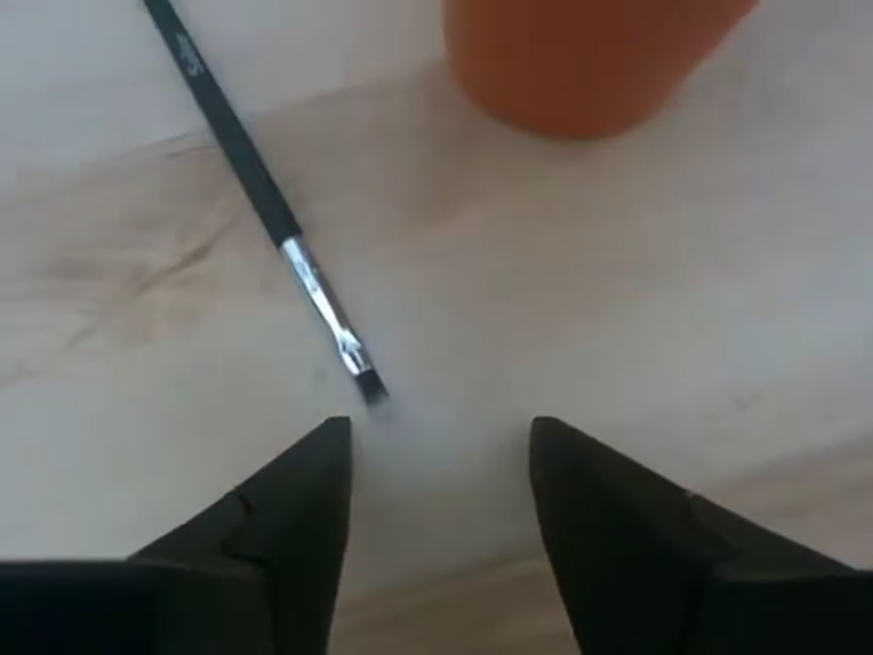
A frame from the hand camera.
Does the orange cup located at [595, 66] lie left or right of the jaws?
Right.

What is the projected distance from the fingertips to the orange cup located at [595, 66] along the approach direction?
Around 14mm.

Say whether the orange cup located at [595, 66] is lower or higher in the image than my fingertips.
Higher.

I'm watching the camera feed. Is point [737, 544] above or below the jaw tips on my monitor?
Below.

